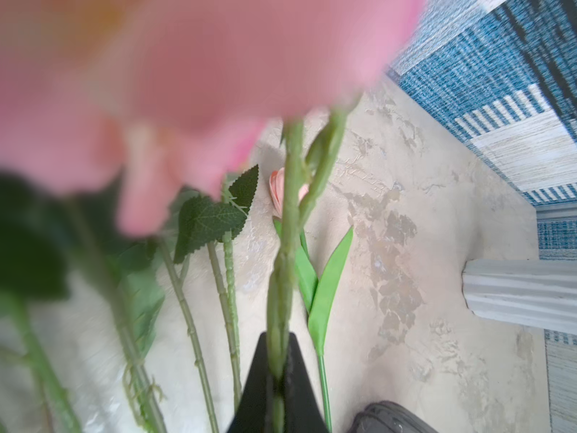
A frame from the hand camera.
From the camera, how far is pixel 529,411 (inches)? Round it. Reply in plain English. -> 18 inches from the camera.
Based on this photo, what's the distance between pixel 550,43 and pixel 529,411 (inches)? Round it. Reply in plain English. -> It comes to 22 inches.
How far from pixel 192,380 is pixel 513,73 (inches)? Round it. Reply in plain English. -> Best guess: 20 inches.
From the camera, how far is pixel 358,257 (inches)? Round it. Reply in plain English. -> 11 inches or so.
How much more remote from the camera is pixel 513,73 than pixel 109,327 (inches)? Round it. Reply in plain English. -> That's about 7 inches.
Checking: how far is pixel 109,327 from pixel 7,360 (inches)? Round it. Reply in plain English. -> It's about 2 inches.
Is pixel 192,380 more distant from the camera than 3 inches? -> Yes.
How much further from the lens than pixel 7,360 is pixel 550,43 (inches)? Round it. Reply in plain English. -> I'd say 7 inches.
